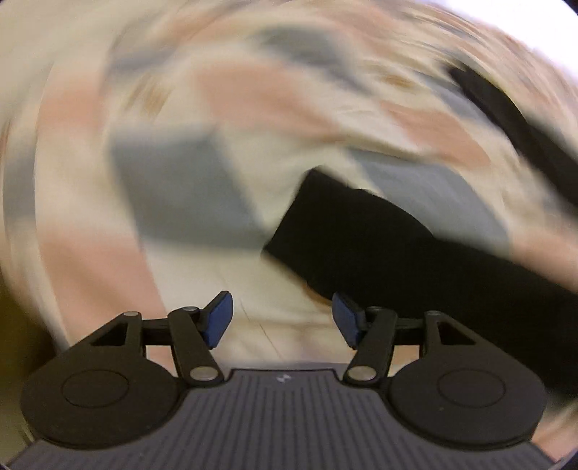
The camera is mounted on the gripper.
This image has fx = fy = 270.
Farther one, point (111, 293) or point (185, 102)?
Looks like point (185, 102).
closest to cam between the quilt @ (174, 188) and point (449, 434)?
Point (449, 434) is closer to the camera.
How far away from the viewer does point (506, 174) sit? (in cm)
The camera is 25.6 cm from point (506, 174).
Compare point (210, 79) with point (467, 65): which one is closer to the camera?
The closer one is point (210, 79).
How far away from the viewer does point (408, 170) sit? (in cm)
It's roughly 27.1 cm from the lens.
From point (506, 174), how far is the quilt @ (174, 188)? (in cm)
Somewhere around 39.7 cm.
